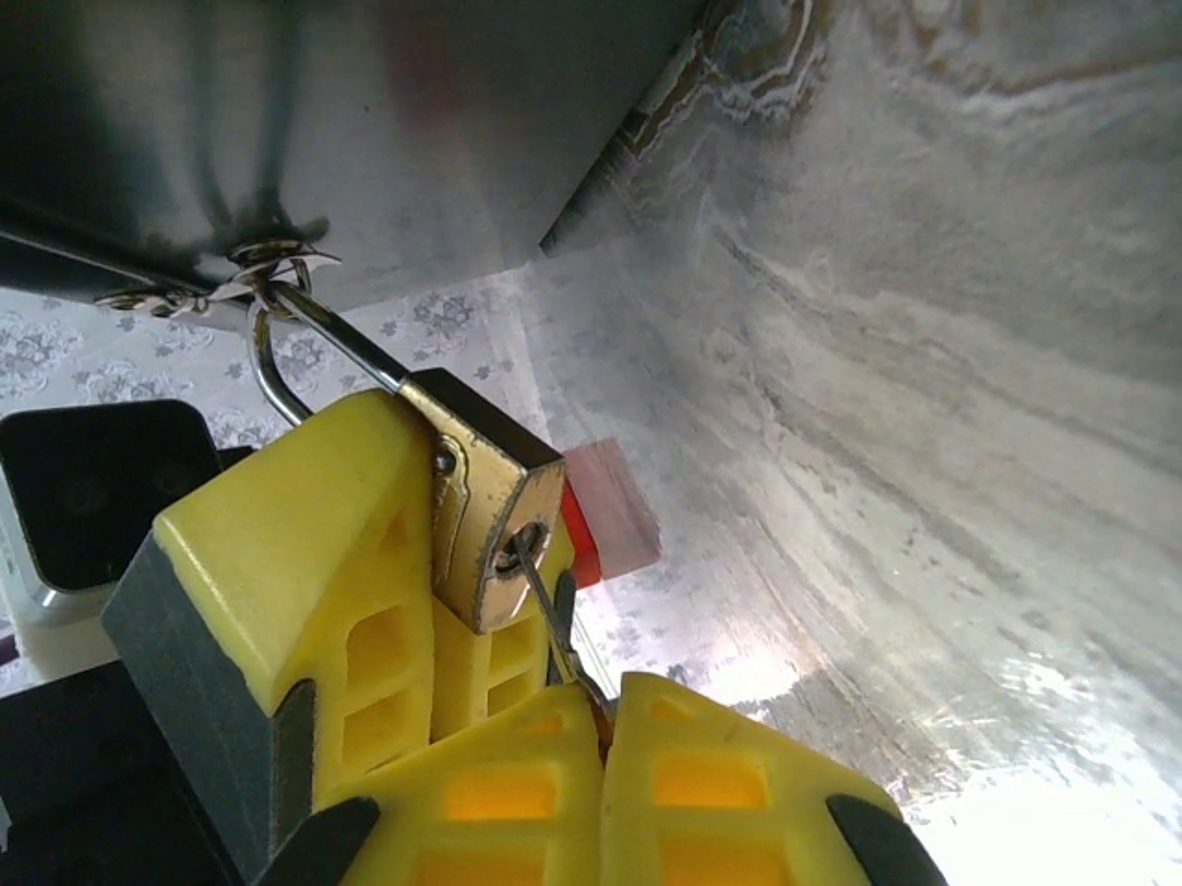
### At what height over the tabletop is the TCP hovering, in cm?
3.2

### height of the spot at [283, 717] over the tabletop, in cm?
6.9

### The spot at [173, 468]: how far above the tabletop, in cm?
10.6

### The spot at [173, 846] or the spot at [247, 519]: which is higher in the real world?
spot at [173, 846]

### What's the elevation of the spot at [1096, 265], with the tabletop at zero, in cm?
0.0

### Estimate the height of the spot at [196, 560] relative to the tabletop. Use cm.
7.6

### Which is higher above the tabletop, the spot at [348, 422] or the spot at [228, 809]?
spot at [228, 809]

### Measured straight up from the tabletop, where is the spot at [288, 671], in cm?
6.7

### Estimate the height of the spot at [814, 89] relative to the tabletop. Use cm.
0.0

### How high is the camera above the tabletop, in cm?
3.7

